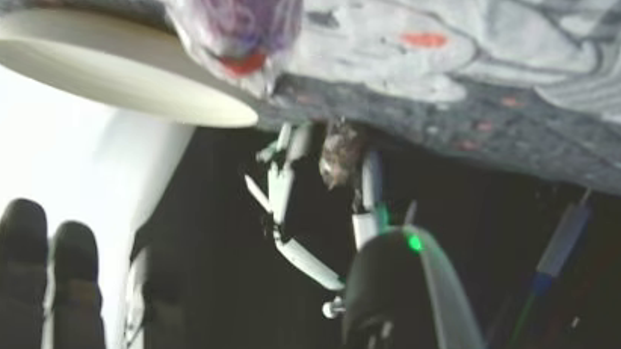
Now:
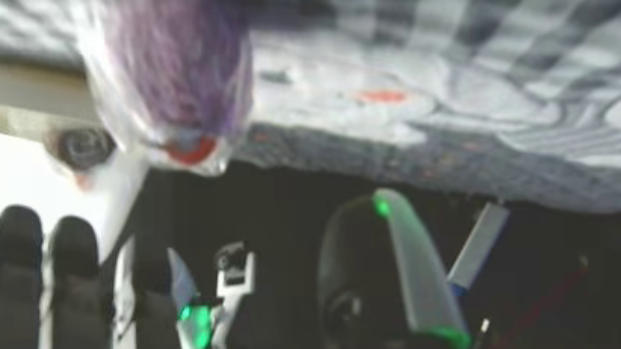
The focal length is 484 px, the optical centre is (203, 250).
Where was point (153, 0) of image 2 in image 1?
out of view
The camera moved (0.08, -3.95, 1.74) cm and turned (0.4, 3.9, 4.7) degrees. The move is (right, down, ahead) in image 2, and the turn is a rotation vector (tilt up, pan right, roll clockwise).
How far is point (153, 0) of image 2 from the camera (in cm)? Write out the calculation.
Same point in image 1: out of view, so can't triangulate
Depth ~ 15.2 cm
